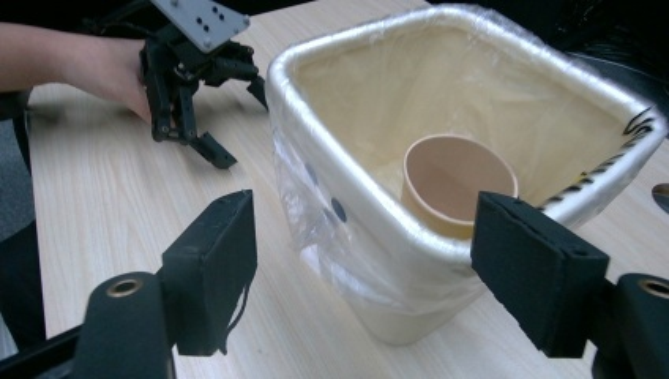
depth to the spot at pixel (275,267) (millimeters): 273
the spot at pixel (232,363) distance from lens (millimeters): 228
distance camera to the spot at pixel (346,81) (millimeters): 232
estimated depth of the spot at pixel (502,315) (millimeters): 253
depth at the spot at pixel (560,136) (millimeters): 215
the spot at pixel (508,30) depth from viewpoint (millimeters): 219
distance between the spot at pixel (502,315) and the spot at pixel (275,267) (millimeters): 176
